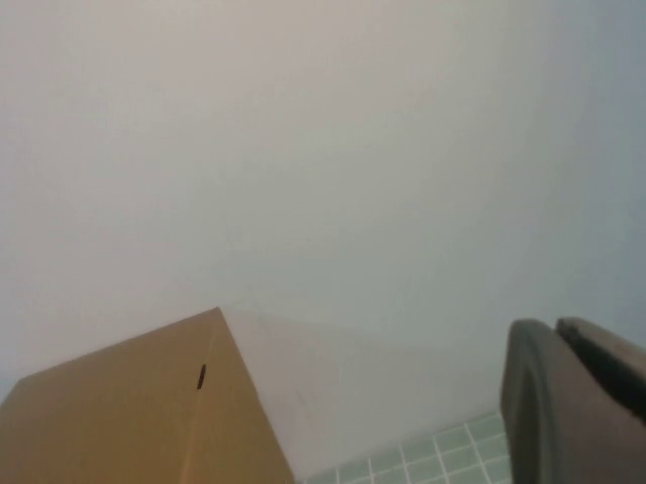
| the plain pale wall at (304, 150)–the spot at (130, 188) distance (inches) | 8.0 |
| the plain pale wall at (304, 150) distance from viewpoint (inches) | 27.4 |
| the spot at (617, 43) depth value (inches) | 26.8 |
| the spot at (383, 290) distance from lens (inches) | 30.7 |
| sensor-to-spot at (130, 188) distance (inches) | 27.6 |
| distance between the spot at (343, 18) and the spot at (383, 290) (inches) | 13.0 |
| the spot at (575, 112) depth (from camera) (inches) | 27.7 |
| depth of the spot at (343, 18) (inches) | 25.2 |
